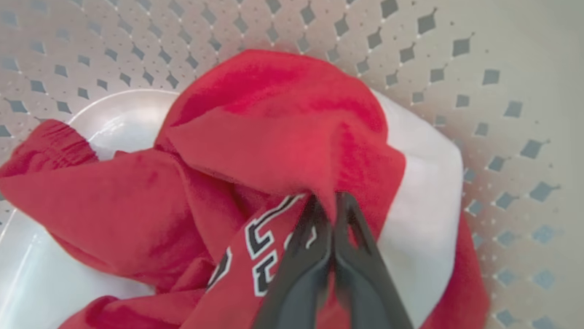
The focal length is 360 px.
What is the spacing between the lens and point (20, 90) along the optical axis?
0.139 meters

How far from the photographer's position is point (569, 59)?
9.2 cm

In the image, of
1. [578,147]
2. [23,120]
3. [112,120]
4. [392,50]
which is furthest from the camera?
[112,120]

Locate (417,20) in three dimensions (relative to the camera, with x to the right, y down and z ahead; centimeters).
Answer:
(4.0, -4.5, 11.1)

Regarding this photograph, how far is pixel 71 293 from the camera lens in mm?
167

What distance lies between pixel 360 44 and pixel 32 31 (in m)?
0.114

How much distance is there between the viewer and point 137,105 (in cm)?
18.3

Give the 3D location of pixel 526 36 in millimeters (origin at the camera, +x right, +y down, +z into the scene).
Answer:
(67, -36, 96)

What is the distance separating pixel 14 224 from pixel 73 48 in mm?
82

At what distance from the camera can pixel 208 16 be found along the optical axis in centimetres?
13.7

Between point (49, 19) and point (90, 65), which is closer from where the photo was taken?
point (49, 19)

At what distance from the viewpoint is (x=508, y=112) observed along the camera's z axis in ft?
0.374

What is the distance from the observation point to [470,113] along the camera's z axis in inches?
4.91

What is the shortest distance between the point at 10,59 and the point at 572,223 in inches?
7.60

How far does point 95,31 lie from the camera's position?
140 mm

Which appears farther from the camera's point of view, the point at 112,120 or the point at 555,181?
the point at 112,120

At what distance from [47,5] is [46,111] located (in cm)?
4.7

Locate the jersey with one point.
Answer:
(263, 144)
